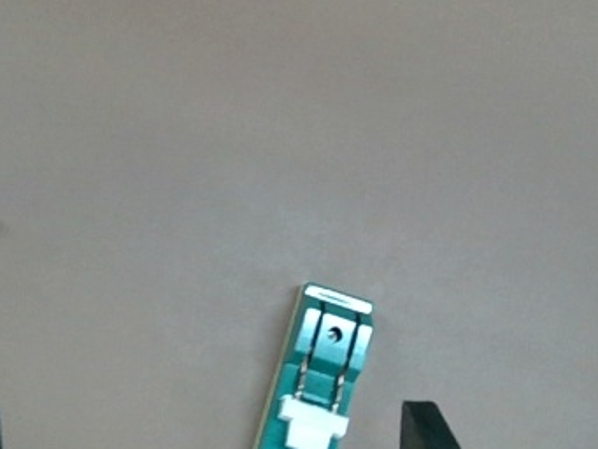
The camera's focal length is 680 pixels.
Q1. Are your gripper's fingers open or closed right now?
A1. The gripper looks open.

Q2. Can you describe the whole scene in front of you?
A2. I see a plain, greyish surface that is mostly empty. Near the bottom is a green device with shiny metal strips and a white part, cut off by the lower edge of the view. A dark shape that looks like one of my gripper fingers pokes in to the right of it.

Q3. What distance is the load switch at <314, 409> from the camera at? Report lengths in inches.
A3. 15.0

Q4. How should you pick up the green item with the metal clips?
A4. Grip its green base by the sides, avoiding the metal parts.

